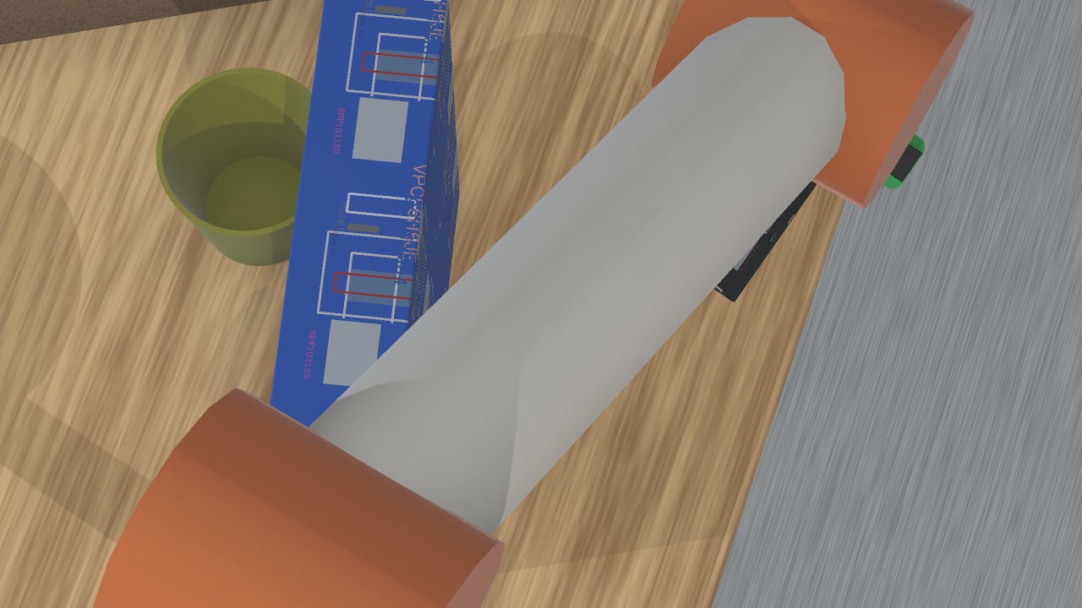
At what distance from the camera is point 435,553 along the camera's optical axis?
2.731 ft

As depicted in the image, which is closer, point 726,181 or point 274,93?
point 726,181

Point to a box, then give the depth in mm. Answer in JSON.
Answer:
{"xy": [368, 197], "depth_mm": 1295}

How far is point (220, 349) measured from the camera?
156.0cm

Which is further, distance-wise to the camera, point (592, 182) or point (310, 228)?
point (310, 228)

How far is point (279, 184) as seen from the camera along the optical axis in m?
1.584

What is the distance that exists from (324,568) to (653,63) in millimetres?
822

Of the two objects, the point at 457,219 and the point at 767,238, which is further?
the point at 457,219

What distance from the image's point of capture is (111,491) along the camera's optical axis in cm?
153.7

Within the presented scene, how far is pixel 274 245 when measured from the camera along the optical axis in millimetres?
1521

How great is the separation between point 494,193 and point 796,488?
0.785 m

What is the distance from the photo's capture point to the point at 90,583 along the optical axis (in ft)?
4.993

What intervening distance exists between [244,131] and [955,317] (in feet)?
3.071

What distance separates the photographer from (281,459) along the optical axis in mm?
840

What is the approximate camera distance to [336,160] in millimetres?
1300

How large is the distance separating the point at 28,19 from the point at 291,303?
15.03 inches

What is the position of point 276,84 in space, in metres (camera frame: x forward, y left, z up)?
(1.517, 0.136, 0.113)

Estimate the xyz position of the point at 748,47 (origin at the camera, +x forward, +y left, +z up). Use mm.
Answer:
(1035, -73, 90)
